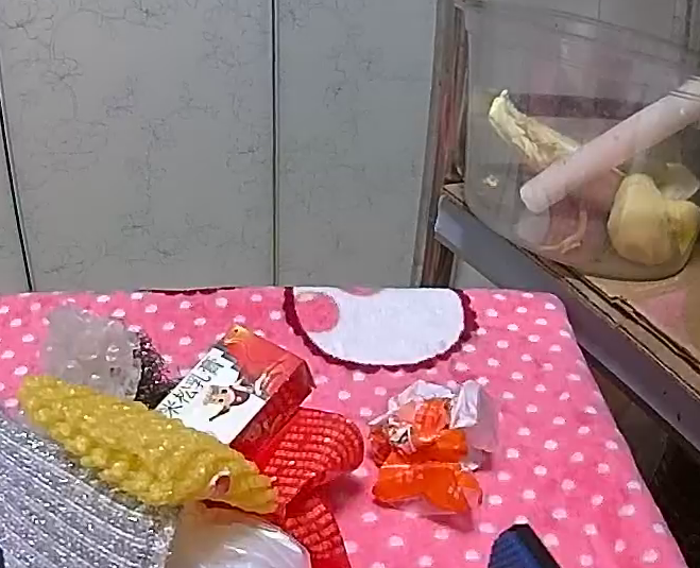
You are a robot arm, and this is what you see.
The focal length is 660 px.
depth of point (400, 201) (centimetres): 113.6
sensor-to-point (550, 467) distance (centimetres): 30.6
point (36, 164) depth estimate (centimetres): 82.6
